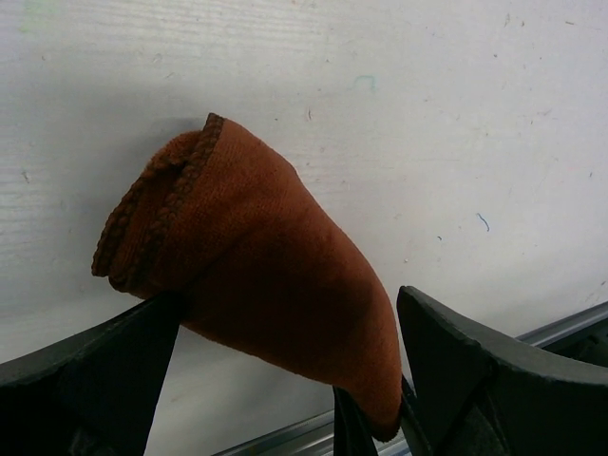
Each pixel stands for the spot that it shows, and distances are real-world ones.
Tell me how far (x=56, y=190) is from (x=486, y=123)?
246mm

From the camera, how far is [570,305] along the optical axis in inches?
15.90

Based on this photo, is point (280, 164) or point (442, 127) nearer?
point (280, 164)

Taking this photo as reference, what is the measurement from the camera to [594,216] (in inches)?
14.05

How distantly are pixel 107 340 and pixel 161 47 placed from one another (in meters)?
0.11

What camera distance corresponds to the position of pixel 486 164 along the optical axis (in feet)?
0.85

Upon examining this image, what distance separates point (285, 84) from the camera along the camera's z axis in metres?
0.17

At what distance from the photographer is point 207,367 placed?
0.21 m

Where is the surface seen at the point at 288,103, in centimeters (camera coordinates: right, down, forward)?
(-1.0, -6.1, 17.7)

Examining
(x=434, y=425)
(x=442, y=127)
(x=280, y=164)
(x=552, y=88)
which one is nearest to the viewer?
(x=434, y=425)

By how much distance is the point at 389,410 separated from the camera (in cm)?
16.9

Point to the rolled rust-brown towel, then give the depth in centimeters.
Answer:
[257,286], 13.0 centimeters

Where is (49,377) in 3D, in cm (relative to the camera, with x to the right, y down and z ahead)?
(-5.0, 2.8, 7.1)

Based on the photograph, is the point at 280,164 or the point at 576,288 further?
the point at 576,288

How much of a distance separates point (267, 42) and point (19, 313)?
0.16 m

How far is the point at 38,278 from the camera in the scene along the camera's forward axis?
0.15m

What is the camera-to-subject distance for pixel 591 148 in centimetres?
31.4

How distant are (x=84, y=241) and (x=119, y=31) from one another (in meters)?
0.09
